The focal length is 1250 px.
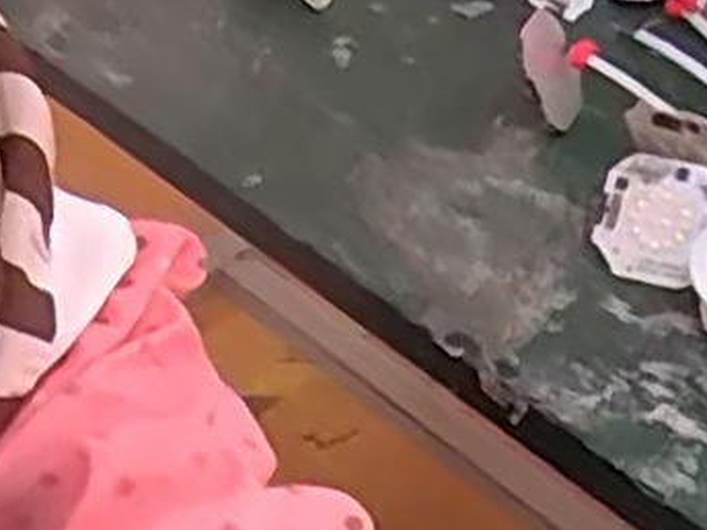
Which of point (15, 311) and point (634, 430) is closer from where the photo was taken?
point (15, 311)

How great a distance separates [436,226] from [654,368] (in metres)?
0.110

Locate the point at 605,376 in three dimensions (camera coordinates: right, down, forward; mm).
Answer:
(89, 39, 439)

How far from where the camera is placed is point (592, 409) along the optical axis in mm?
429

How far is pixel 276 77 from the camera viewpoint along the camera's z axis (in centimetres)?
59.6

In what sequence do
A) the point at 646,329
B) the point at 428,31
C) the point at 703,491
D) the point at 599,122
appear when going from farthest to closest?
the point at 428,31, the point at 599,122, the point at 646,329, the point at 703,491

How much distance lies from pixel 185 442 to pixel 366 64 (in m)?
0.335

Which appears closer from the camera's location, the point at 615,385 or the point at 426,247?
the point at 615,385

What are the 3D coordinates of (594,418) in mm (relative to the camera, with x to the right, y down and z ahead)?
(83, 52, 427)

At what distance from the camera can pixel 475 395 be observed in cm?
45.8

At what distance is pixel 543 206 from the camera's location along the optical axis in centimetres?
51.0

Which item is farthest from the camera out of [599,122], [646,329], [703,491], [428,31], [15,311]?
[428,31]

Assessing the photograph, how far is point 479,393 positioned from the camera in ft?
1.493

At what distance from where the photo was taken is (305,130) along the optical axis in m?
0.564

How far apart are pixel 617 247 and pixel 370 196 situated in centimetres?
10.7

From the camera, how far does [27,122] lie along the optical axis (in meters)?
0.316

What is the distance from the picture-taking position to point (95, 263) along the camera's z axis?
0.336 metres

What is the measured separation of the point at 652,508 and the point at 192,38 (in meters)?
0.349

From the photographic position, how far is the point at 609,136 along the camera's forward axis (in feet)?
1.780

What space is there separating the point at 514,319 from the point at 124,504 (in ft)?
0.712

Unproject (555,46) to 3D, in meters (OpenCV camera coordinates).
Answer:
(0.089, -0.097, 0.553)

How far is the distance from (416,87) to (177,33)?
135mm

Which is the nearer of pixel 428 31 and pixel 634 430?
pixel 634 430
